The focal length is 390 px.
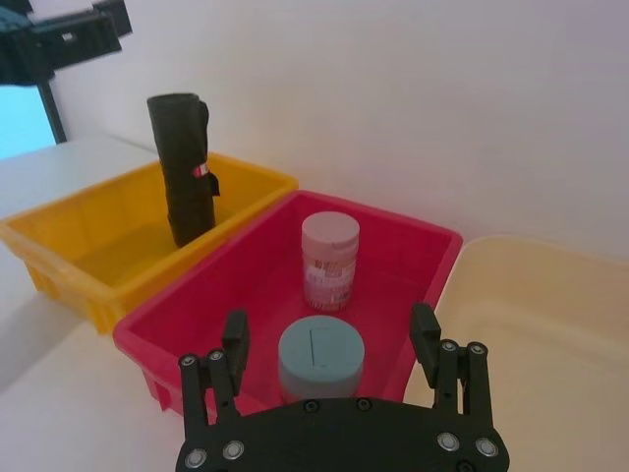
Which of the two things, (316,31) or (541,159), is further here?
(316,31)

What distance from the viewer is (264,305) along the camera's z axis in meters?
0.362

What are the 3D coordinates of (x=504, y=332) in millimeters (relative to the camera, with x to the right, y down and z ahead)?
(168, 86, 343)

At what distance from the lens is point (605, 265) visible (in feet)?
1.057

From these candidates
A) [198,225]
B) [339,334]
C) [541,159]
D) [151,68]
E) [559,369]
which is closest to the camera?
[339,334]

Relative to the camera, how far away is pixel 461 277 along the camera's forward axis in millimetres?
334

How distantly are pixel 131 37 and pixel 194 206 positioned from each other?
353 millimetres

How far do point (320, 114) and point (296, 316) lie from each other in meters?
0.244

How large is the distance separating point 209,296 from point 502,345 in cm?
25.3

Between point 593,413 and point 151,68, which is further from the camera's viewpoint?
point 151,68

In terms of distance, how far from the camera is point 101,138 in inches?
27.78

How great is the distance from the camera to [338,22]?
39.9cm

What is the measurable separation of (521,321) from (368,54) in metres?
0.302

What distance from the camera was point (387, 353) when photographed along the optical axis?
12.68 inches

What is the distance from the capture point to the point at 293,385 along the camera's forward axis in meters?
0.212

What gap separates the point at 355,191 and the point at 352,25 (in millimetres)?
184

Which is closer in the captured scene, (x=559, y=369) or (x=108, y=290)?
(x=108, y=290)

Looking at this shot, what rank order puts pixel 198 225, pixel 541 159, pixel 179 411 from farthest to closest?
pixel 198 225, pixel 541 159, pixel 179 411

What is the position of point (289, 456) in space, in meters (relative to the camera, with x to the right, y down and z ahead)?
(-0.007, 0.057, 0.099)

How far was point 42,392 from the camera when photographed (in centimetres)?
28.5

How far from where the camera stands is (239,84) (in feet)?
1.649

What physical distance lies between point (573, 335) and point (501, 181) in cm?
15.9

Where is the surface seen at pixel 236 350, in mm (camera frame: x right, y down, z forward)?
(-32, 46, 155)
